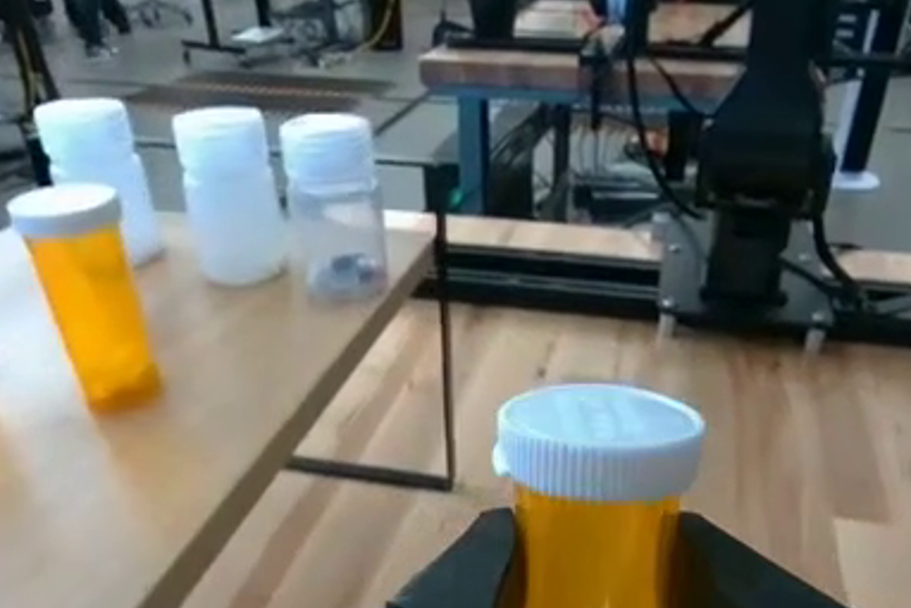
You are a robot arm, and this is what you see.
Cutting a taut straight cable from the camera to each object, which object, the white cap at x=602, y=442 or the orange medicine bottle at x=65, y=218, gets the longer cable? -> the orange medicine bottle
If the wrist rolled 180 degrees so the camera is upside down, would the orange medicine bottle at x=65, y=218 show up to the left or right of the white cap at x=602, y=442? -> right
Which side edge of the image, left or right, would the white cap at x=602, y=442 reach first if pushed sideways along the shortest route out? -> right
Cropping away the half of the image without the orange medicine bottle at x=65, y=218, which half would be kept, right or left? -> left
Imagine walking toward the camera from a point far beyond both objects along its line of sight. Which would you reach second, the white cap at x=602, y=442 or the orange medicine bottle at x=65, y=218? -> the white cap
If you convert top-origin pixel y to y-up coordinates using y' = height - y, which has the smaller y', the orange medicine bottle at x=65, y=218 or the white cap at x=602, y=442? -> the white cap
